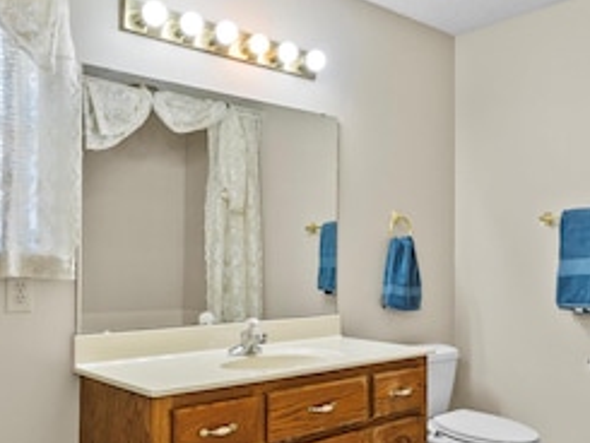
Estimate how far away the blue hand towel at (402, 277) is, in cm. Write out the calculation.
Opposite edges: (402, 235), (402, 311)
True size: about 37.7 cm
Size in pixels = 311 - 235 = 76 px
Focal length: about 640 px
Depth = focal length * true size / size in pixels = 640 * 37.7 / 76 = 317.5 cm
